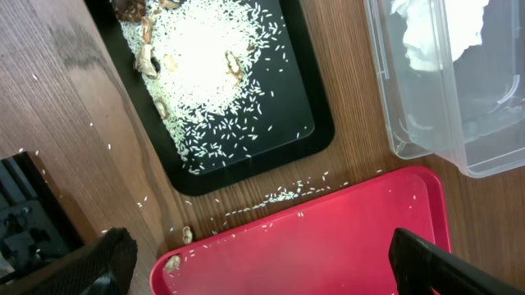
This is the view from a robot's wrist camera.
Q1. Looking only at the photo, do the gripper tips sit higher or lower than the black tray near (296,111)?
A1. lower

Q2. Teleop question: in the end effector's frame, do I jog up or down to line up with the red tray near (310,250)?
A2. down

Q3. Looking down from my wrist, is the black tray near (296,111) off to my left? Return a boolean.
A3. false

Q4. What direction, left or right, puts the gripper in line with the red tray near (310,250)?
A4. right

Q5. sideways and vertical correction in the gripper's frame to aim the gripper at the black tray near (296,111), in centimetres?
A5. 4.0 to the right and 2.8 down

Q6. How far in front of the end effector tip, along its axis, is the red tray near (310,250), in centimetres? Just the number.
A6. 20.1

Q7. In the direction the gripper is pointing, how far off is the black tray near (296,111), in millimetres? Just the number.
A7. 235

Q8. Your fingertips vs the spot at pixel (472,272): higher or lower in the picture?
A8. higher

